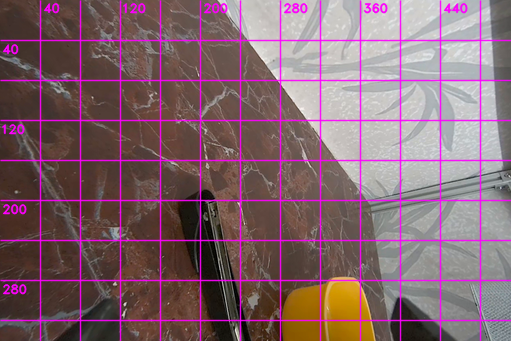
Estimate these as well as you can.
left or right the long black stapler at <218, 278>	left
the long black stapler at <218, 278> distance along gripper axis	0.108 m
